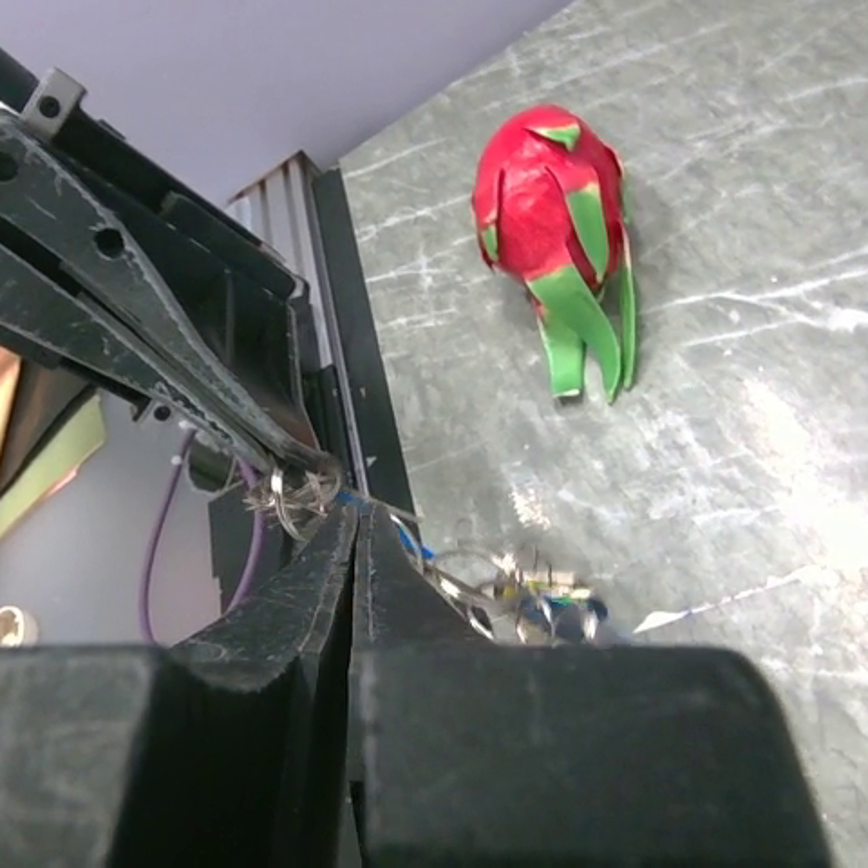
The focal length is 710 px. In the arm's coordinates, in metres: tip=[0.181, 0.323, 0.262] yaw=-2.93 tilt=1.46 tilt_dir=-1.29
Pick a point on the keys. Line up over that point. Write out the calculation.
Keys: at (537, 610)
Going straight down, the gripper lands at: (652, 718)
Offset right in the image ≈ -0.045 m
Offset up in the image ≈ 0.056 m
Image right, in the arm's axes = (cos(yaw), sin(yaw)) = (cos(-2.93), sin(-2.93)) = (-0.978, -0.210)
Image up, in the arm's axes = (-sin(yaw), cos(yaw)) = (0.210, -0.978)
Move = offset right · image right + offset up · image up = -0.045 · (-0.978, -0.210) + 0.056 · (0.210, -0.978) = (0.056, -0.045) m
Target = tip + move = (0.181, 0.323) + (0.056, -0.045) = (0.237, 0.278) m
Length of the move = √(0.056² + (-0.045)²) = 0.072 m
Lined up to begin with (within 0.02 m)? 0.072 ≥ 0.02, so no
